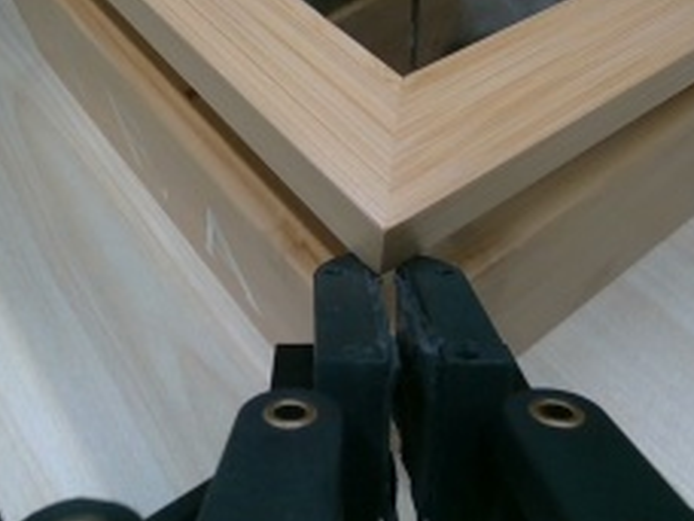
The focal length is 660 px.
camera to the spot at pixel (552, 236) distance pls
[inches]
Depth: 5.1 in.
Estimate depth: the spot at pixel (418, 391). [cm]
Close to 8.1 cm.
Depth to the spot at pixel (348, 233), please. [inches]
The camera is 3.8 in from the spot at pixel (348, 233).
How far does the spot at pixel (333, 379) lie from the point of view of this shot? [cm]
7.6 cm.
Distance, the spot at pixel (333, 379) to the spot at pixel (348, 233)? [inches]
Looks like 1.1 in.
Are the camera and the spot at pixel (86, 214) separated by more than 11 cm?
Yes
